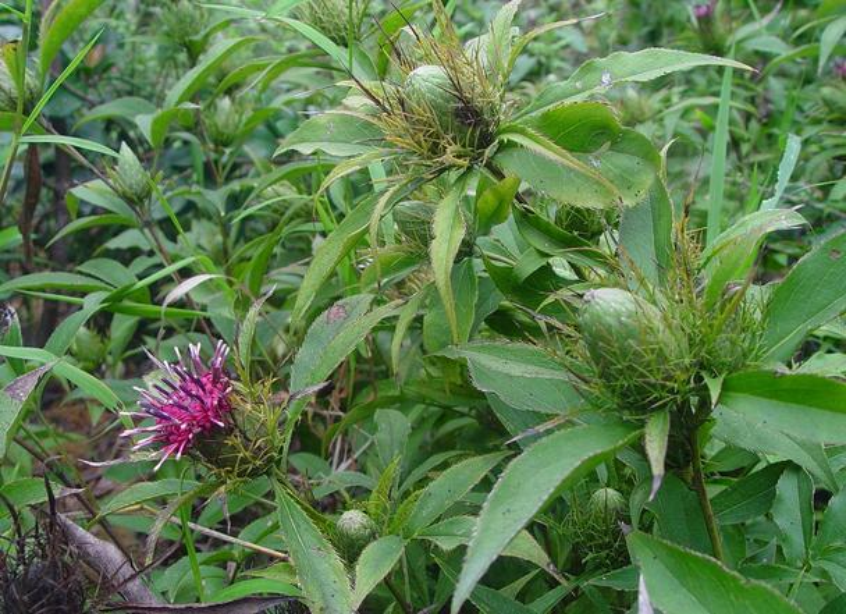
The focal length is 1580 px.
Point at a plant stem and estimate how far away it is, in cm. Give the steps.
Location: (704, 497)
Opposite edges: (690, 433), (721, 561)
Size in the image = √((721 - 690)² + (561 - 433)²) = 132 px
Physical size ≈ 3.1 cm
Distance from the camera = focal length × physical size / size in the image = 1580 × 3.1 / 132 = 37.1 cm
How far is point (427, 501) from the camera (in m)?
0.406
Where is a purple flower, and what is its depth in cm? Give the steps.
Location: (184, 403)
Opposite edges: (139, 449), (227, 347)
Size in the image = √((227 - 139)² + (449 - 347)²) = 135 px
Physical size ≈ 3.5 cm
Distance from the camera = focal length × physical size / size in the image = 1580 × 3.5 / 135 = 41.0 cm
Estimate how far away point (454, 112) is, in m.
0.393
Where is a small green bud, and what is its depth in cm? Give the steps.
Location: (131, 177)
Opposite edges: (121, 144), (139, 203)
Size in the image = √((139 - 121)² + (203 - 144)²) = 62 px
Physical size ≈ 2.2 cm
Distance from the camera = focal length × physical size / size in the image = 1580 × 2.2 / 62 = 56.1 cm
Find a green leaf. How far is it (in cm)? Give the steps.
Location: (621, 74)
Opposite edges: (521, 113), (746, 66)
Size in the image = √((746 - 521)² + (113 - 66)²) = 230 px
Physical size ≈ 5.7 cm
Distance from the camera = focal length × physical size / size in the image = 1580 × 5.7 / 230 = 39.2 cm
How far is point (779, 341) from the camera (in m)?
0.361
